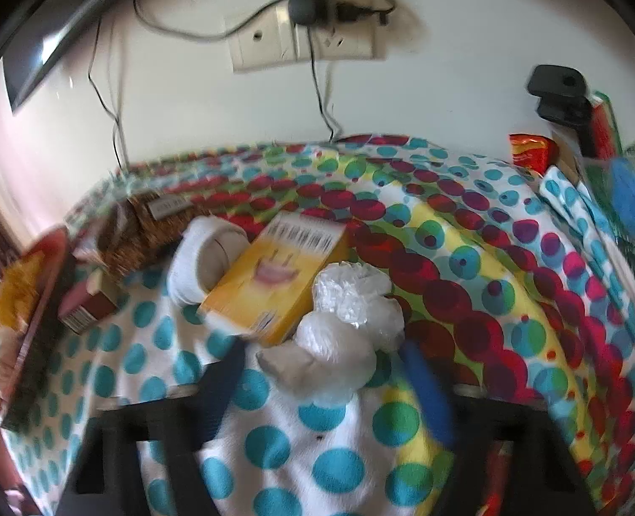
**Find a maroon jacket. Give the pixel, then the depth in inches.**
maroon jacket not found

